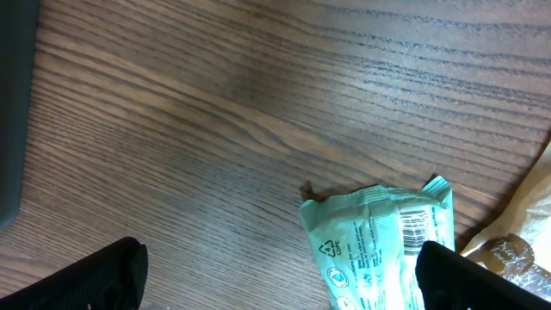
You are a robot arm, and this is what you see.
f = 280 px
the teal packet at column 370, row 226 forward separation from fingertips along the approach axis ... 44 millimeters
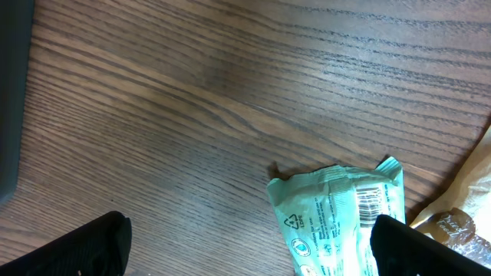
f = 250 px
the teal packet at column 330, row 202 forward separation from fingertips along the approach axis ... 44 millimeters
